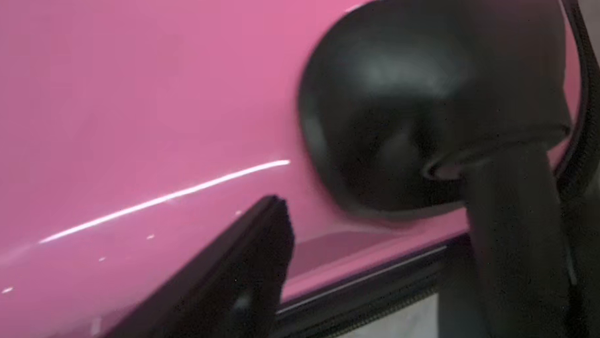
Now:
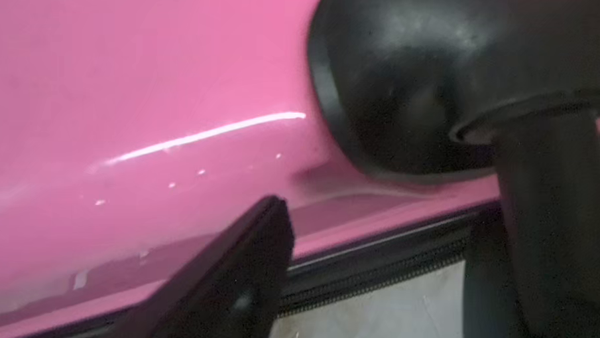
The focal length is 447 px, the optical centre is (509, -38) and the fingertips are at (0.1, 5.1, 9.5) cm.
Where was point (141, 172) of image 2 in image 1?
[145, 224]
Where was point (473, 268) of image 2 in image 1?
[446, 293]
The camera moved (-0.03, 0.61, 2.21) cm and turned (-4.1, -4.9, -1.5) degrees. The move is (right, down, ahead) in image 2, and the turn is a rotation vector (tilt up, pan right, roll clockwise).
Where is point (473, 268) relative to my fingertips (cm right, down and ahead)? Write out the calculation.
In image 1: (446, 293)
Lens distortion: small, but non-square pixels can throw off triangulation
Estimated depth: about 10.8 cm
Right of the camera: about -0.9 cm
Down from the camera: about 6.9 cm
From the fingertips = (right, down, depth) - fingertips = (-0.9, 6.9, 10.8) - (0.1, 5.1, 9.5) = (-1.0, 1.8, 1.3) cm
Would the fingertips close on that exact spot? no
